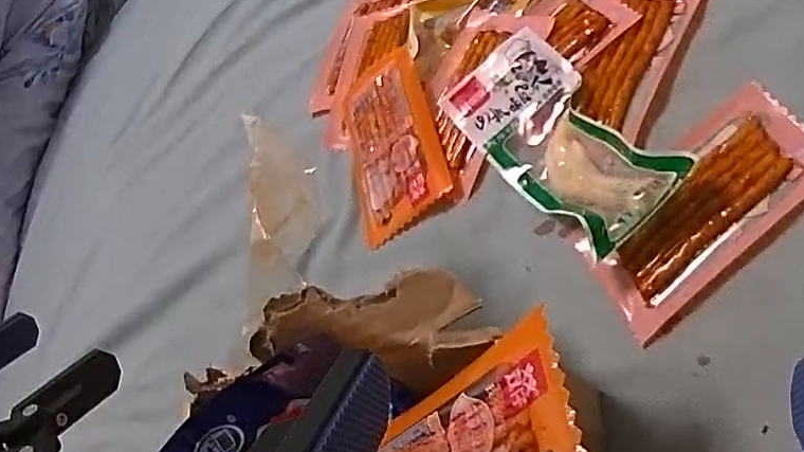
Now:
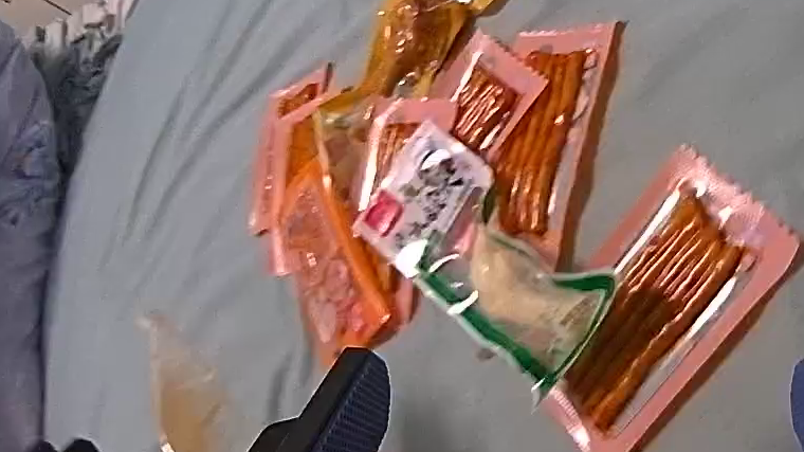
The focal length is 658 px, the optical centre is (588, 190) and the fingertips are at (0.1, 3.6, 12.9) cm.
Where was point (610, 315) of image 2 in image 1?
[672, 202]
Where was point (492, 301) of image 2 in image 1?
[565, 177]
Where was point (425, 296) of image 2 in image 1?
[493, 174]
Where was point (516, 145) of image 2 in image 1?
[604, 61]
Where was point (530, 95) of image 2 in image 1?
[622, 25]
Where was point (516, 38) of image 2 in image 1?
out of view
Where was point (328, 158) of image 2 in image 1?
[417, 47]
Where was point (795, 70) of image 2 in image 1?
out of view
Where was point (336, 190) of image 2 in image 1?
[418, 78]
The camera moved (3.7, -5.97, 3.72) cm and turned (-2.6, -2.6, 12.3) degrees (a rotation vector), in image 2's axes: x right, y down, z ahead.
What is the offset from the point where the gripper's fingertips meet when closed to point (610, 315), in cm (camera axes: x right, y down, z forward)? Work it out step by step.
Match in image 1: (672, 202)
Lens distortion: small
With the camera's turn undone = (672, 202) rotated by (2.6, 2.6, -12.3) degrees = (700, 151)
Parallax in y = 151 - 315 = -164 px
Pixels from centre = 151 - 190 = -39 px
Depth = (focal length * move down - pixels from centre * move ahead) / parallax = (658 * (-5.97) - (-39) * 3.72) / (-164) = (-3928.26 - (-145.08)) / (-164) = -3783.18 / (-164) = 23.1 cm
Right of the camera = (x - centre x) * depth / focal length = (610 - 588) * 23.1 / 658 = 0.8 cm
Down from the camera = (y - centre y) * depth / focal length = (315 - 190) * 23.1 / 658 = 4.4 cm
Offset = (right, down, depth) - fingertips = (0.8, 4.4, 23.1) - (0.1, 3.6, 12.9) = (0.7, 0.8, 10.2) cm
Would closing now pinch that exact spot? no
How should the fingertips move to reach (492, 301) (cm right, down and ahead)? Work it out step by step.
Match in image 1: (565, 177)
Lens distortion: small
With the camera's turn undone = (565, 177) rotated by (2.6, 2.6, -12.3) degrees = (589, 149)
Parallax in y = 149 - 301 = -152 px
Pixels from centre = 149 - 190 = -41 px
Depth = (focal length * move down - pixels from centre * move ahead) / parallax = (658 * (-5.97) - (-41) * 3.72) / (-152) = (-3928.26 - (-152.52)) / (-152) = -3775.74 / (-152) = 24.8 cm
Right of the camera = (x - centre x) * depth / focal length = (492 - 588) * 24.8 / 658 = -3.6 cm
Down from the camera = (y - centre y) * depth / focal length = (301 - 190) * 24.8 / 658 = 4.2 cm
Offset = (right, down, depth) - fingertips = (-3.6, 4.2, 24.8) - (0.1, 3.6, 12.9) = (-3.7, 0.6, 11.9) cm
Would closing now pinch that exact spot? no
